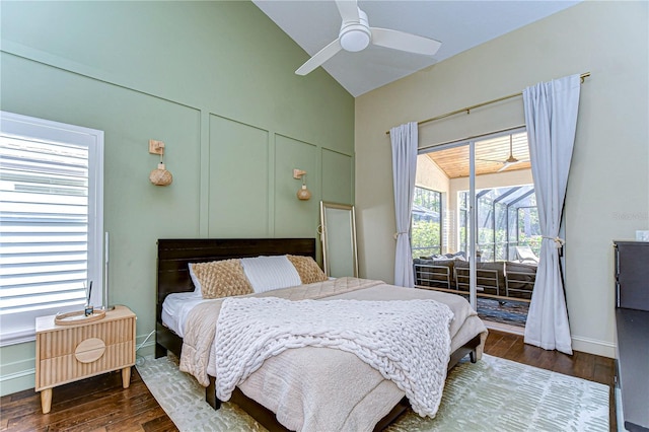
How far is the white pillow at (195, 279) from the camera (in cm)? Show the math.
Endpoints: (193, 262), (198, 295)
True size ≈ 31.3 cm
Size in the image = √((198 - 193)² + (295 - 262)²) = 33 px
Focal length ≈ 310 px
Depth = focal length · true size / size in the image = 310 · 31.3 / 33 = 294.0 cm
